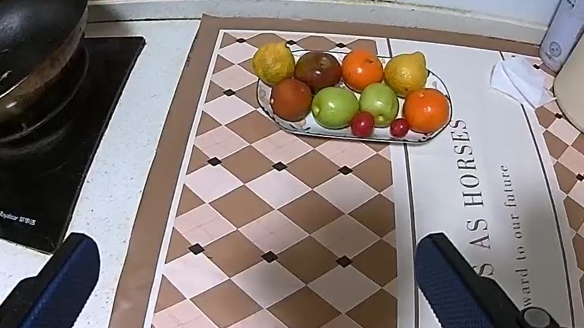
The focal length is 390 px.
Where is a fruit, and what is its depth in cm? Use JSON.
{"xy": [334, 106], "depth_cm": 46.9}
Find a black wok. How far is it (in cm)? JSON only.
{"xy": [5, 52], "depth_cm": 56.7}
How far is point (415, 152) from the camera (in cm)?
48.3
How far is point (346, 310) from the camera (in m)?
0.37
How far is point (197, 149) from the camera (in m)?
0.51
